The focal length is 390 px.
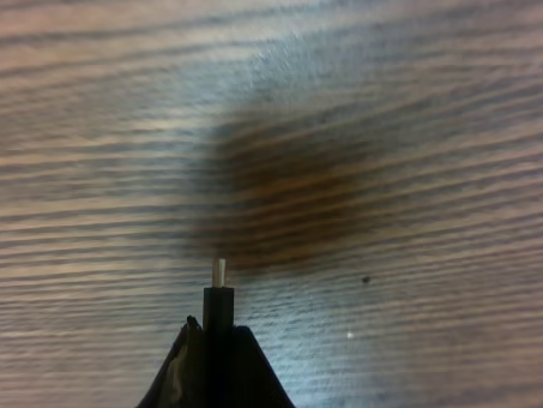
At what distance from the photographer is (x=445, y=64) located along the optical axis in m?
0.108

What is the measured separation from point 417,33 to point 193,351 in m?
0.096

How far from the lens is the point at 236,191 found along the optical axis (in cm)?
11.5

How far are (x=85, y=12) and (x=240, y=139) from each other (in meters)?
0.057

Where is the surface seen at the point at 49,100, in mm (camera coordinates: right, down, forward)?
(-67, -31, 110)

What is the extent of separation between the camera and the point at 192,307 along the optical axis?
0.403 ft

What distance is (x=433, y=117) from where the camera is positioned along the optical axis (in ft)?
0.362

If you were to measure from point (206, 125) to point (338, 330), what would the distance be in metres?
0.074

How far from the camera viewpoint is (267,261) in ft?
0.391

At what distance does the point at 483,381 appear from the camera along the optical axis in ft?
0.413

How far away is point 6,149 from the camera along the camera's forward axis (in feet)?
0.371

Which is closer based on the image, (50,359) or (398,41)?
(398,41)

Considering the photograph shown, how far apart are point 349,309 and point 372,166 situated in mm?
44

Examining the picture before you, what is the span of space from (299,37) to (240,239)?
0.059m

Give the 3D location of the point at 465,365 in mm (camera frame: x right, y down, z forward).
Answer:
(59, 49, 125)

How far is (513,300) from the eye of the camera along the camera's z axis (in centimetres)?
12.1

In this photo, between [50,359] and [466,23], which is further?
[50,359]

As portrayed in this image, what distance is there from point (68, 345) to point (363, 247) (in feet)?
0.338

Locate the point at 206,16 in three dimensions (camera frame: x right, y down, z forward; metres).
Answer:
(-0.018, -0.052, 0.105)

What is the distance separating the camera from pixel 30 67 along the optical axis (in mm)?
108
